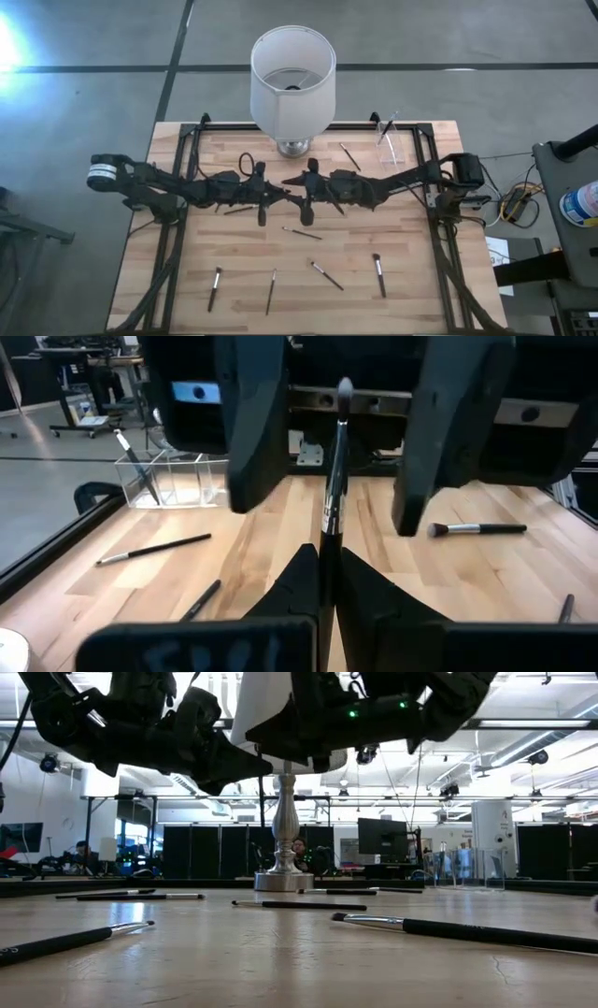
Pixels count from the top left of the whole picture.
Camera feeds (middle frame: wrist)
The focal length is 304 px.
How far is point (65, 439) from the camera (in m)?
3.68
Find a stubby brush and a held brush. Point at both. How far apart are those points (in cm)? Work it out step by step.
Stubby brush: at (478, 530), depth ≈ 41.6 cm
Held brush: at (332, 496), depth ≈ 9.2 cm
Gap in the image plane ≈ 23.7 cm
Depth gap = 41.6 - 9.2 = 32.4 cm
Straight-line distance = sqrt(gap in the image plane^2 + depth gap^2) = sqrt(23.7^2 + 32.4^2) = 40.1 cm
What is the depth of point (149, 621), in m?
0.30
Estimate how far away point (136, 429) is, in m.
3.73
